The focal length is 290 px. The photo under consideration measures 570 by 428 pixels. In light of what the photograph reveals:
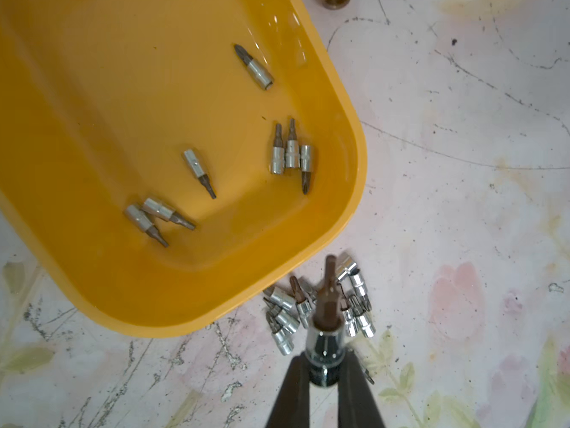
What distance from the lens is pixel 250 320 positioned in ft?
0.734

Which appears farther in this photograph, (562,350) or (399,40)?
(562,350)

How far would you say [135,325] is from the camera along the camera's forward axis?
152 millimetres

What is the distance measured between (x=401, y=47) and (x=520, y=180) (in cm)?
15.0

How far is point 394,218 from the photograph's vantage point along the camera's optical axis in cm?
22.3

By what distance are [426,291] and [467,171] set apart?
0.101 meters

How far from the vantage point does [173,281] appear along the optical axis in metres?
0.203

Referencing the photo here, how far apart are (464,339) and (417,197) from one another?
0.418 feet

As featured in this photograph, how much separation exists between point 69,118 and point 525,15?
352mm

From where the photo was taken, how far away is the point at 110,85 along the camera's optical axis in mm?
201

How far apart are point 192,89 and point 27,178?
10.0 cm

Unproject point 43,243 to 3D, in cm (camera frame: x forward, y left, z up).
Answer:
(14.7, 10.8, -1.2)

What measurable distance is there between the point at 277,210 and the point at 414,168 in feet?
0.376

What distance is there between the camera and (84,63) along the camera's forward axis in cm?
19.9

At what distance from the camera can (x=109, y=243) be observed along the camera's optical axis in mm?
186

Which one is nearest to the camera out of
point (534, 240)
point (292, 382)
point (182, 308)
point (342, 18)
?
point (292, 382)

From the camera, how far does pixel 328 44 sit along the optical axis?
0.208 metres

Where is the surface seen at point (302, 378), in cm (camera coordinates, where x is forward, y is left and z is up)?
(8.2, -0.5, -4.4)

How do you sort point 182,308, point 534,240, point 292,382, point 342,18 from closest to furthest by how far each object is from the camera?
point 292,382 < point 182,308 < point 342,18 < point 534,240

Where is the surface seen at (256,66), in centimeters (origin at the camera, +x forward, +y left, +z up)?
(19.7, 1.8, 9.4)

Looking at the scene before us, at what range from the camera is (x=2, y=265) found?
21.1 cm

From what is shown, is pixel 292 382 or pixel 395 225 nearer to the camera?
pixel 292 382
